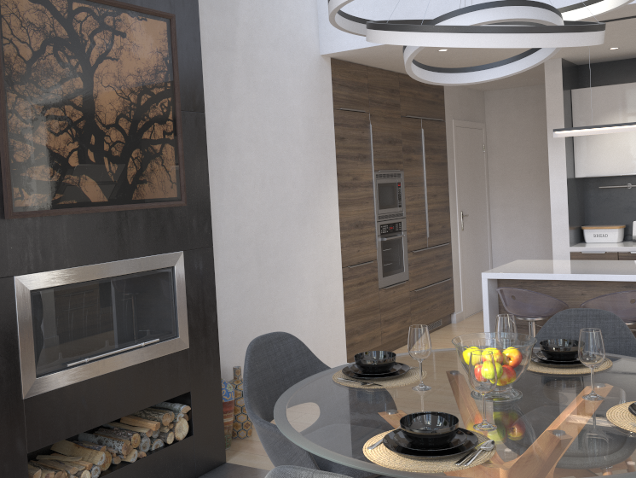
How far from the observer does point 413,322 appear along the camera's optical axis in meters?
7.06

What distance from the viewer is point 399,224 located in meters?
6.84

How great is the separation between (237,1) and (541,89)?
4644 millimetres

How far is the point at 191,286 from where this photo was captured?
4.01m

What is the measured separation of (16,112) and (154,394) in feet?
5.00

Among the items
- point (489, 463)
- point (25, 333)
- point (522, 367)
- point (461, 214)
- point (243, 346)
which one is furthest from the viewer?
point (461, 214)

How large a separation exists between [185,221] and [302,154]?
171 centimetres

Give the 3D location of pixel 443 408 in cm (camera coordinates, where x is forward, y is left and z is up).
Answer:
(243, -40, -54)

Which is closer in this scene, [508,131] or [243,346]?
[243,346]

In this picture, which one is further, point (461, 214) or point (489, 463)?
point (461, 214)

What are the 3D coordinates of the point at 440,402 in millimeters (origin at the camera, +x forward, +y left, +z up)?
(2492, -401, -534)

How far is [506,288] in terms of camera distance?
16.0 feet

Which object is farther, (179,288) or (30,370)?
(179,288)

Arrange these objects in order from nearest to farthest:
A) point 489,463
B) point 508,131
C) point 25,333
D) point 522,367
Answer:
point 489,463 → point 522,367 → point 25,333 → point 508,131

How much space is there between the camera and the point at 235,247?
484 cm

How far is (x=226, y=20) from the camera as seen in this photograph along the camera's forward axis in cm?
478

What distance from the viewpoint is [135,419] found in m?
3.87

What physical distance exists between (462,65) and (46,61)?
426 cm

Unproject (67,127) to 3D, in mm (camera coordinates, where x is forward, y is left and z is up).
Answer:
(3319, 1101, 490)

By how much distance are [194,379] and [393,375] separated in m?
1.58

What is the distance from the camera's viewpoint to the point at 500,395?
8.13 ft

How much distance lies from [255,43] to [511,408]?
3386 millimetres

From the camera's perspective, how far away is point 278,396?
10.2 feet
